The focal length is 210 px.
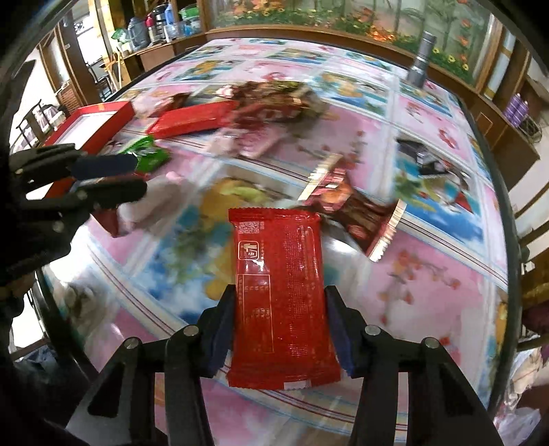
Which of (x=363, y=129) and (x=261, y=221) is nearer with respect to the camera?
(x=261, y=221)

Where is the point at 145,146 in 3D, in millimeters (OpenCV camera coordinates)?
(-140, -93, 172)

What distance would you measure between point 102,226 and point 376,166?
262 millimetres

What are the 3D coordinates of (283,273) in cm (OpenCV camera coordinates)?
(0.2, 2.0, 11.4)

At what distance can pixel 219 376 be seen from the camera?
101 mm

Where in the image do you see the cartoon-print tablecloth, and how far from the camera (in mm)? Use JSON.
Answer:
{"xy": [429, 261], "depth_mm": 137}

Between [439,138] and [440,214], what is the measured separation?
0.158 meters

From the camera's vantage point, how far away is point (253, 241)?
12.5 cm

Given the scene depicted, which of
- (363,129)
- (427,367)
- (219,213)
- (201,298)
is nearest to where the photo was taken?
(427,367)

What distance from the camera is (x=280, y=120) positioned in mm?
171

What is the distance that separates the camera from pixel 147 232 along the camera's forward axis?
148 mm

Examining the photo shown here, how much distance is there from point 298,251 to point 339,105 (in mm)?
225

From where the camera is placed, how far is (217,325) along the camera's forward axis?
8.0cm

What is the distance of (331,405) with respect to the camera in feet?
0.302

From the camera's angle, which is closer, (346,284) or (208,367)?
(208,367)

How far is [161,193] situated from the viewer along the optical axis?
0.149m

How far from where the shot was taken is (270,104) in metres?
0.154

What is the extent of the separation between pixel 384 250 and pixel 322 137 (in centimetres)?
13.0
